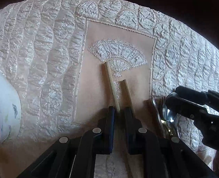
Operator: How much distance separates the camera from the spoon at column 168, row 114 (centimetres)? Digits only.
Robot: 12.9
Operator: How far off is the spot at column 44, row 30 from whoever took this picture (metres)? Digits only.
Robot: 0.113
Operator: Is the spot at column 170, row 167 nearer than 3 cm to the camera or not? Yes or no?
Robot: no
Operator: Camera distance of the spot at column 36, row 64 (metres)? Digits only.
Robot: 0.117
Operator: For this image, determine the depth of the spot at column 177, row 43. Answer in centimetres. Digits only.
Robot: 13.8
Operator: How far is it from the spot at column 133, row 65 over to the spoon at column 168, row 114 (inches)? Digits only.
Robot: 3.3
